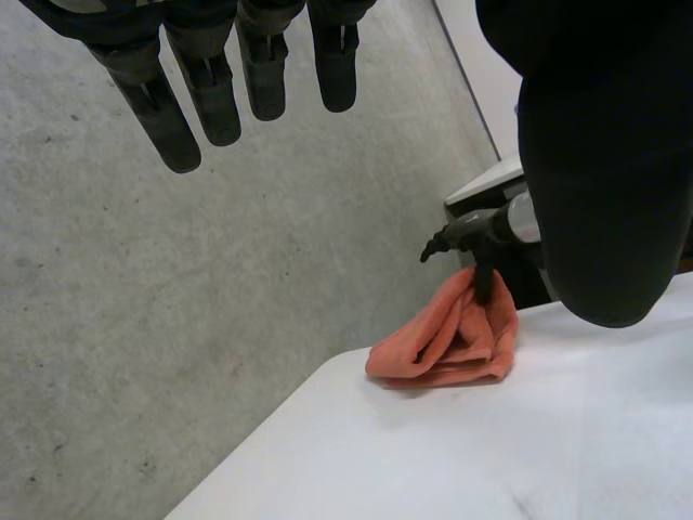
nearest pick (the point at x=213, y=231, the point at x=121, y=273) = The point at x=121, y=273.
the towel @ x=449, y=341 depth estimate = 588 mm.
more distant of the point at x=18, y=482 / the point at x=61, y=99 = The point at x=61, y=99.
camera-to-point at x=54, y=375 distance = 547 mm.
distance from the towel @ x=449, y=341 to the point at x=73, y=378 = 511 mm.
